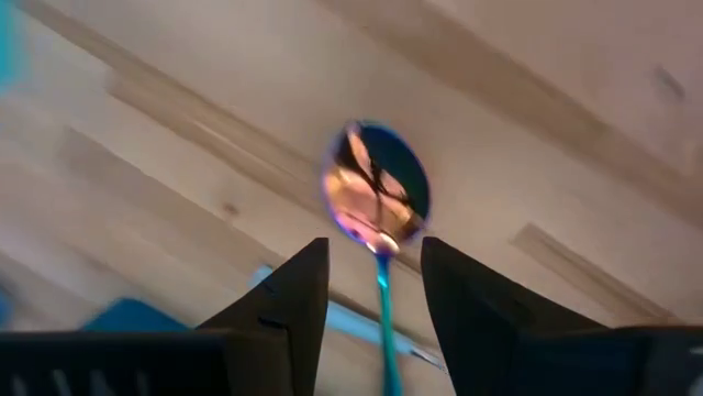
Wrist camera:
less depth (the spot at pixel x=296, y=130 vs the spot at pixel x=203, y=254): the spot at pixel x=296, y=130
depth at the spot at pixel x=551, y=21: 10.9 cm
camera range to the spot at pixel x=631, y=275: 14.1 cm
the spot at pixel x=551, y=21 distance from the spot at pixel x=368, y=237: 10.1 cm
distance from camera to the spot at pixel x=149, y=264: 21.1 cm
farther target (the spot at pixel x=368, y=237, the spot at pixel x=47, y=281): the spot at pixel x=47, y=281
